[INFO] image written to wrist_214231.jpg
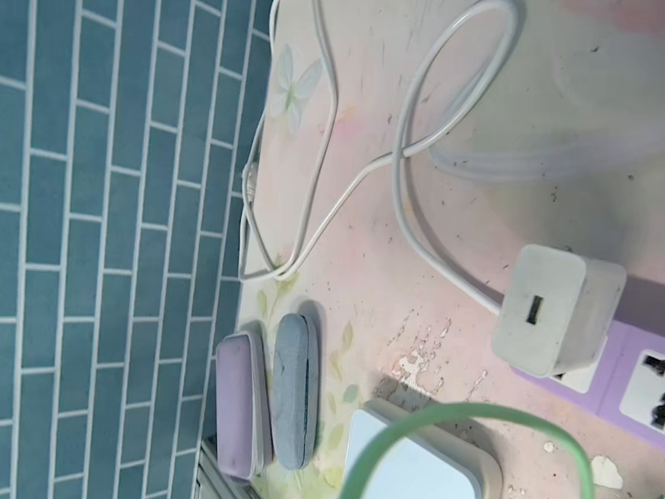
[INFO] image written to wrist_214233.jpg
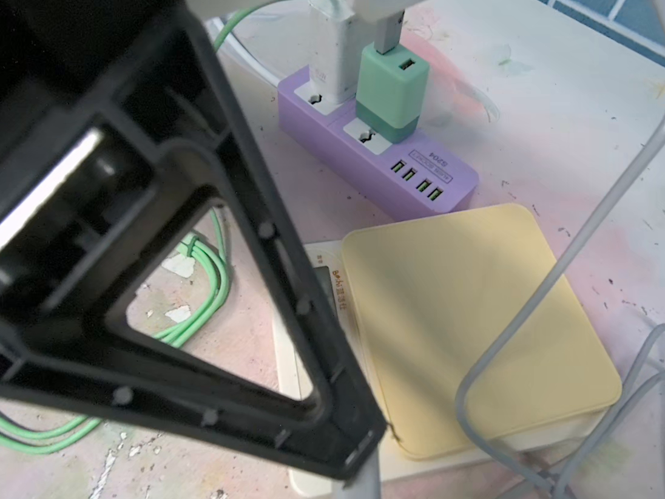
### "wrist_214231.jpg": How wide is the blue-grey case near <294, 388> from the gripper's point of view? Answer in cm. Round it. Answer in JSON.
{"value_cm": 5}

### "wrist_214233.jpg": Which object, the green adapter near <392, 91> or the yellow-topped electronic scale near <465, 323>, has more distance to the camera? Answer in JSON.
{"value": "green adapter"}

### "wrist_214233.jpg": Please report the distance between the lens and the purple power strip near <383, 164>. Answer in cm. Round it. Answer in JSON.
{"value_cm": 28}

